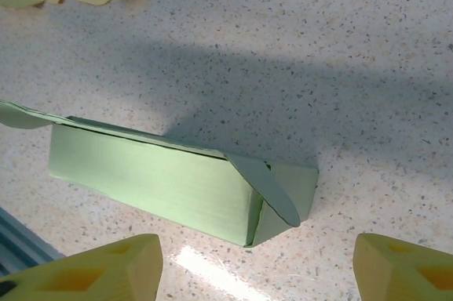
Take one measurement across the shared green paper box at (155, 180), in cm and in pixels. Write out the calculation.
Actual span ≈ 17.5 cm
Endpoints: (49, 157), (307, 213)
Apparent span = √((307 − 49)² + (213 − 157)²) = 264 px
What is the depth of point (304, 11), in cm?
25.9
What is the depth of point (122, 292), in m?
0.07
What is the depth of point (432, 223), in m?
0.20
